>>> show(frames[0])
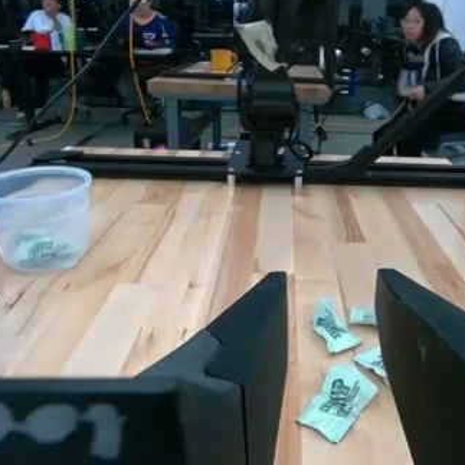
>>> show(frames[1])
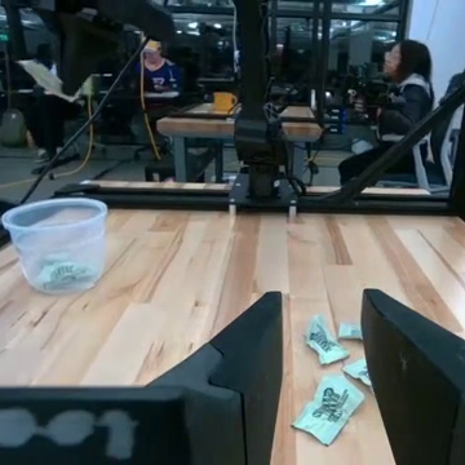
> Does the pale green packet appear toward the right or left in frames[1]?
Right
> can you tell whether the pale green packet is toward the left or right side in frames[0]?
Right
